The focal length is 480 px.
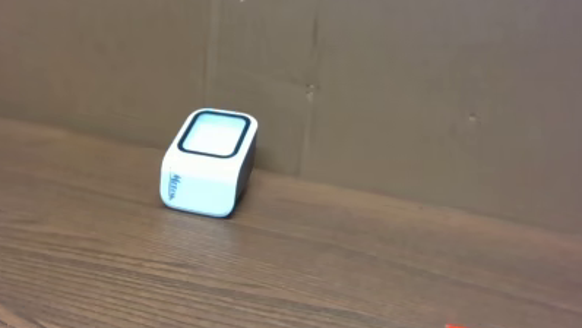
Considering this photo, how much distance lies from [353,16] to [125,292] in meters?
0.40

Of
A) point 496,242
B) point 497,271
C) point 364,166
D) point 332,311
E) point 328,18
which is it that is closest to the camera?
point 332,311

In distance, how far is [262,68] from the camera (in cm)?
63.3

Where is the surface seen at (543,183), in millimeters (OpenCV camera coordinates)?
(289, 24, 586)

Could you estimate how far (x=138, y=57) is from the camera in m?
0.68

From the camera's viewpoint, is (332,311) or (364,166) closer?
(332,311)

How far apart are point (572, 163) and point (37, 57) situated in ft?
2.51

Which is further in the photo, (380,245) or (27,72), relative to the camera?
(27,72)

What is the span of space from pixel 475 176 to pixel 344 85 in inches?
7.60

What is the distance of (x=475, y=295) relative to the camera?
0.45 meters

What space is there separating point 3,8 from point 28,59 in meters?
0.09

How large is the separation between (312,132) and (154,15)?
27.4 centimetres

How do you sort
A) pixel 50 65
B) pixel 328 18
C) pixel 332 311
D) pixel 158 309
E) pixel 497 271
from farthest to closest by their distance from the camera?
1. pixel 50 65
2. pixel 328 18
3. pixel 497 271
4. pixel 332 311
5. pixel 158 309

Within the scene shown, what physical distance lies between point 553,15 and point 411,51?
14.0 cm

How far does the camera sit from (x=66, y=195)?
0.54 m

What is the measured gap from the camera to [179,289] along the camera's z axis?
40.2 centimetres

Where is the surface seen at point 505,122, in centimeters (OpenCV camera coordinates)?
(24.1, -4.6, 57.5)

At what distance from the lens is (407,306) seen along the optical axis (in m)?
0.42

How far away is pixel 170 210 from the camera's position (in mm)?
535

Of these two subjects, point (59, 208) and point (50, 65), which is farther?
point (50, 65)

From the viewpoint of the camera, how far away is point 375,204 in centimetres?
60.8

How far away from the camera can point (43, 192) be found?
0.54m

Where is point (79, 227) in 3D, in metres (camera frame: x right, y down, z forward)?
(-0.224, 0.067, 0.477)
